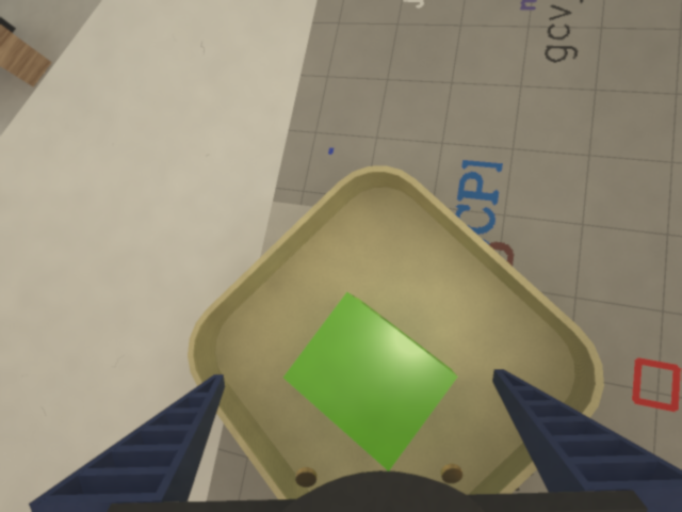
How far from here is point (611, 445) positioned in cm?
12.1

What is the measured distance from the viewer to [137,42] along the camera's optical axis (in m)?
0.25

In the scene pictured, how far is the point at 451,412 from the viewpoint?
173mm

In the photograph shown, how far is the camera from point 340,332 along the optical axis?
156mm

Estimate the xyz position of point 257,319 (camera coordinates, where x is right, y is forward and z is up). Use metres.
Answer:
(-0.042, 0.198, -0.032)

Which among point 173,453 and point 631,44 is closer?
point 173,453

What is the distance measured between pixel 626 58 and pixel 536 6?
0.05 m

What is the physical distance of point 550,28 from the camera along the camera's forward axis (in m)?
0.20

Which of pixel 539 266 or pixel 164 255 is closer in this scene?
pixel 539 266

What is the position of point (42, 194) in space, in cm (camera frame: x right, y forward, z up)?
(-18.5, 24.4, 3.8)

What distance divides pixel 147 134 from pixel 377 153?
0.14 m

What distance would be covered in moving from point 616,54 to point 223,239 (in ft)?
0.71

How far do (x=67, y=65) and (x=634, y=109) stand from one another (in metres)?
0.33

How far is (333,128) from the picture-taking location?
0.21 meters

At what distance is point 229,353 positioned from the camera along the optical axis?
7.79 inches

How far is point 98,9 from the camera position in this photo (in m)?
0.26

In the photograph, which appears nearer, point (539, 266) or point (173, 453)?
point (173, 453)
